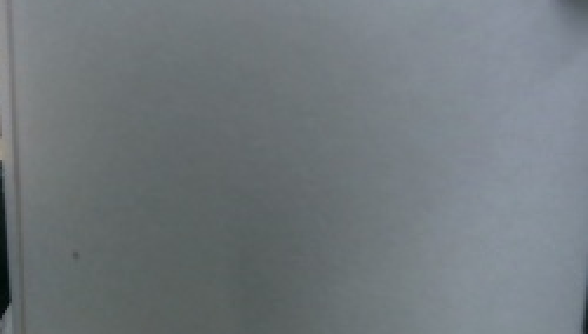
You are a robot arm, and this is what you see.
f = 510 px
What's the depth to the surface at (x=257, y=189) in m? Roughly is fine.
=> 0.05
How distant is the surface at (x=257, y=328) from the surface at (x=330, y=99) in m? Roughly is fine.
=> 0.03
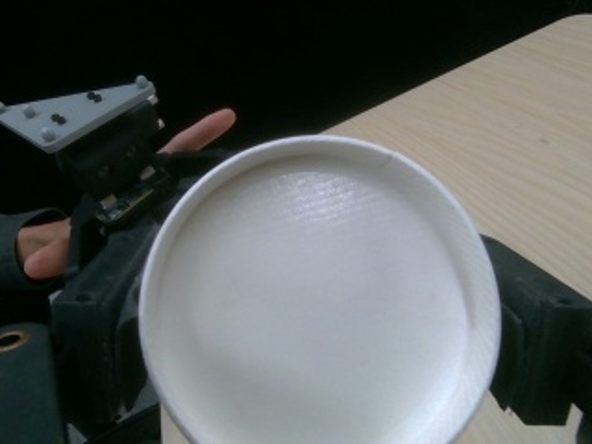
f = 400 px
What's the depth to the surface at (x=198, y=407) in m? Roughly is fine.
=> 0.07
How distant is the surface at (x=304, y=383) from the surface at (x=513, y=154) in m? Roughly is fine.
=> 0.37
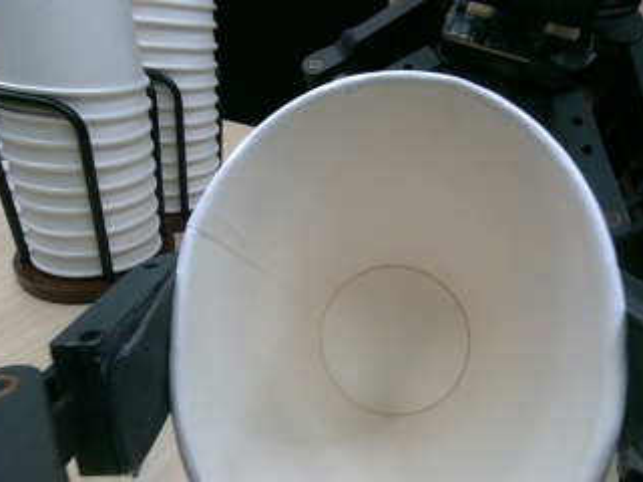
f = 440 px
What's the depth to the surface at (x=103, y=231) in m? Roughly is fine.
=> 0.27
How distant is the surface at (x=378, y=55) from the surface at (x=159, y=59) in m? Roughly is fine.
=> 0.21
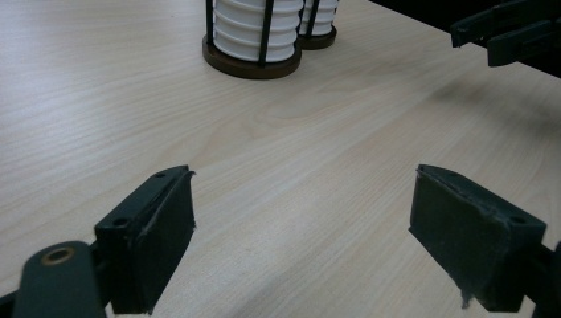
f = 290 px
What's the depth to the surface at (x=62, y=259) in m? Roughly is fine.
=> 0.06
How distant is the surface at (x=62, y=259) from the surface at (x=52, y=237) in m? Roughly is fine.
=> 0.11
